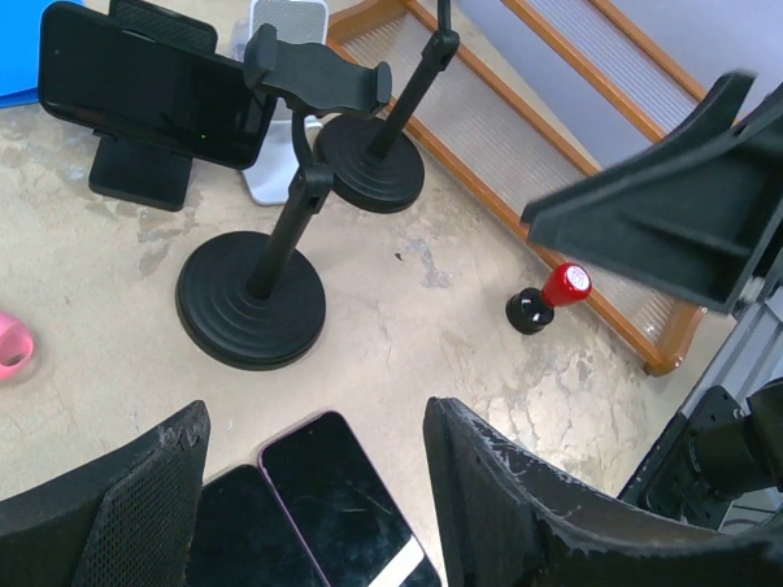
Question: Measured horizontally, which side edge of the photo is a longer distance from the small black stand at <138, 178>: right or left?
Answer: right

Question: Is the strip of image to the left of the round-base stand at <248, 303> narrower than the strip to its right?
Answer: yes

